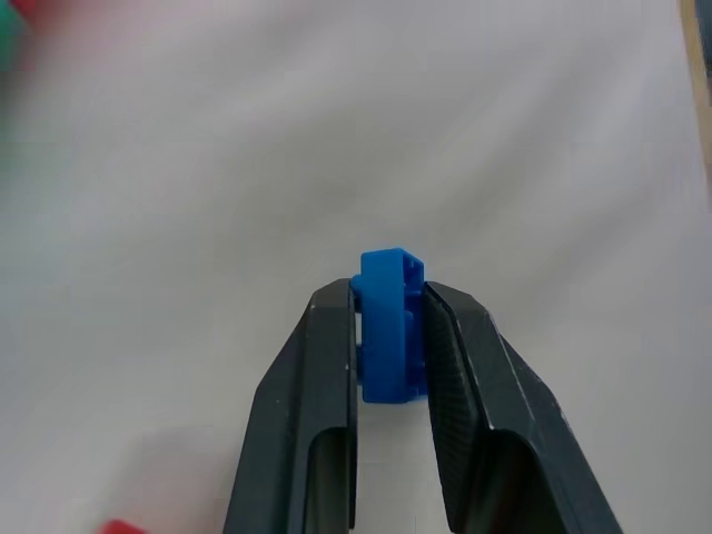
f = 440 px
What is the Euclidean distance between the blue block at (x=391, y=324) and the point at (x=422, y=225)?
1.6 in.

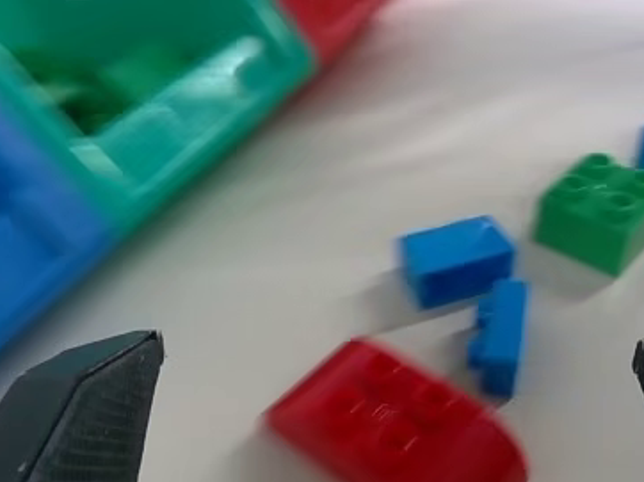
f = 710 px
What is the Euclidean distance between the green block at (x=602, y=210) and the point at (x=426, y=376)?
3.5 in.

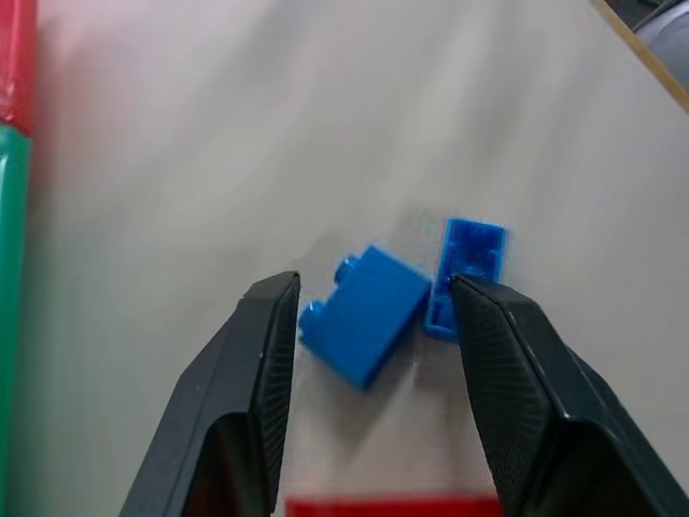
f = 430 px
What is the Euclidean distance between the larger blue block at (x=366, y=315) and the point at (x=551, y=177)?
2.7 in.

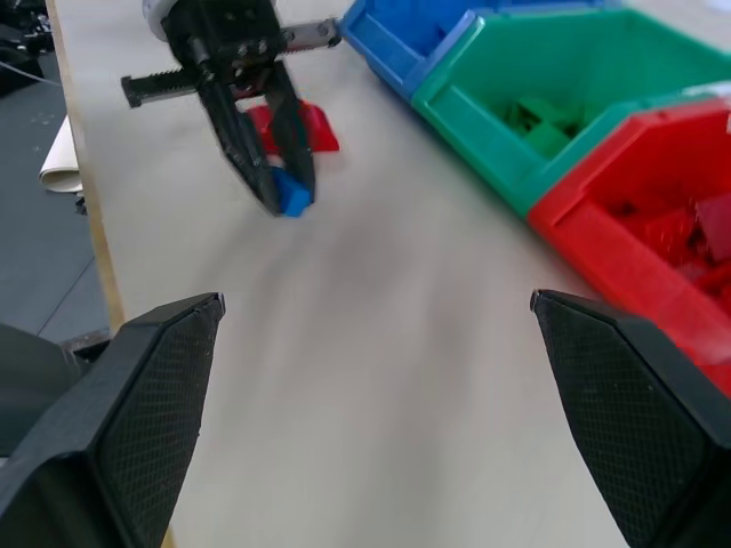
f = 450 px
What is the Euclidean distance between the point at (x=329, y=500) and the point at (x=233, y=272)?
4.6 in.

